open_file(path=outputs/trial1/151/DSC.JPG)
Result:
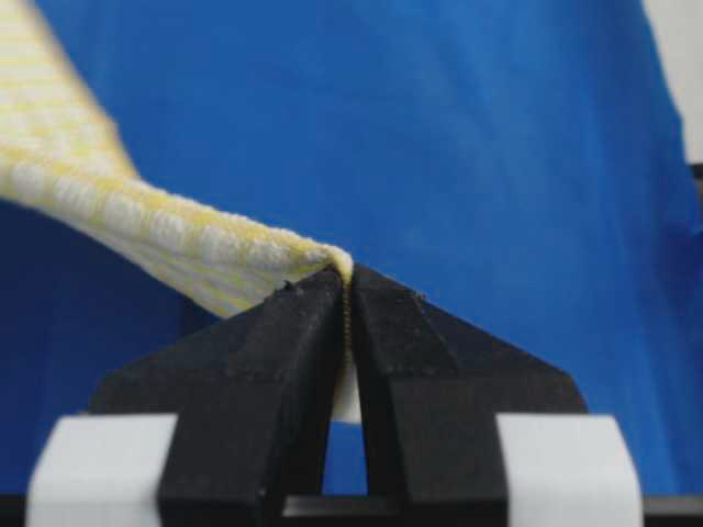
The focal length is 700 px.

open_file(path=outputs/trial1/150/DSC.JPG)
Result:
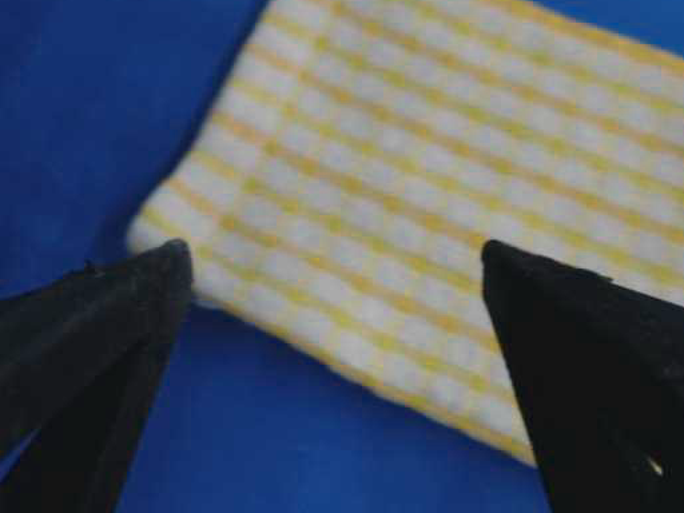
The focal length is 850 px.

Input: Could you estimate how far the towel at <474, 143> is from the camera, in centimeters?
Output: 25.7 centimetres
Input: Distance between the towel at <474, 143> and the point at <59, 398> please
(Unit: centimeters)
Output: 17.6 centimetres
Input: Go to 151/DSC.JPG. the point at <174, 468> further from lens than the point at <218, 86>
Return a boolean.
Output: False
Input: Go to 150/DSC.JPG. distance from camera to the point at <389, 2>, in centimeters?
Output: 26.7 centimetres
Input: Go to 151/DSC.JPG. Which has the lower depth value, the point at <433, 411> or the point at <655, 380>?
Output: The point at <433, 411>
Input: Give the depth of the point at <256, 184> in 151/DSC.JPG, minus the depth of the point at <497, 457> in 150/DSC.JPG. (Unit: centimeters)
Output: 8.7 centimetres
